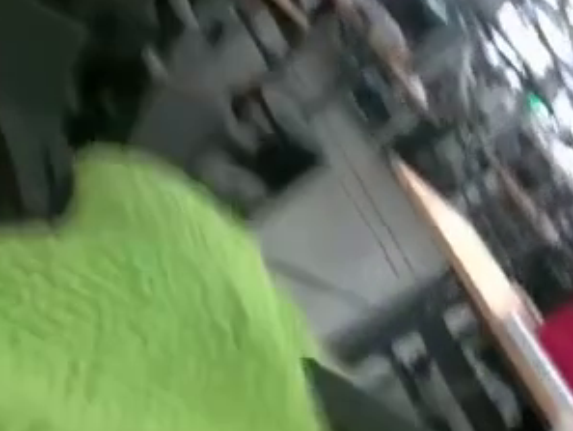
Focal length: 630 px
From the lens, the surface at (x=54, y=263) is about 6 centimeters away.
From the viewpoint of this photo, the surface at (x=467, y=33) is 414 centimeters away.
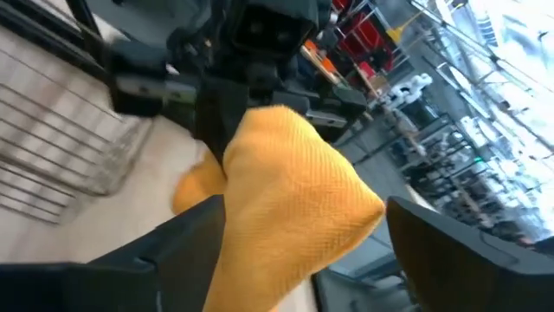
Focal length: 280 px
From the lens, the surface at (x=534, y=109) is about 391 centimeters away.
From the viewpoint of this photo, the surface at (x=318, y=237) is 10 centimeters away.
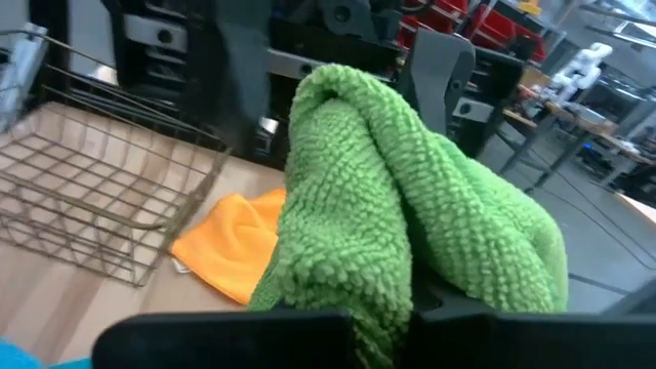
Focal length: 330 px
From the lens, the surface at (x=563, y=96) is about 307 centimeters away.
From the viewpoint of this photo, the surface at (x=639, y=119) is 413 centimeters away.
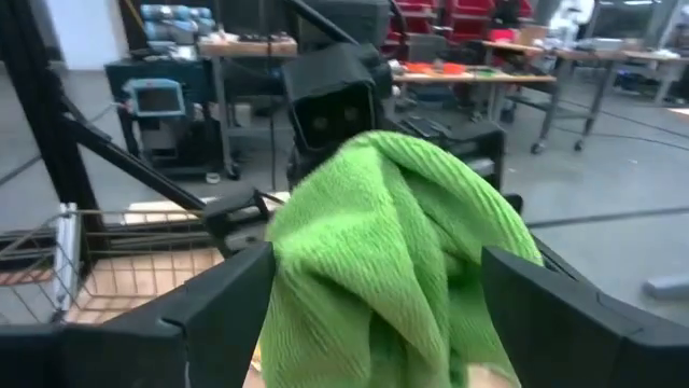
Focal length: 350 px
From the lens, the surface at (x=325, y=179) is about 11 centimeters away.
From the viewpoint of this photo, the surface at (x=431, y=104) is 389 centimeters away.
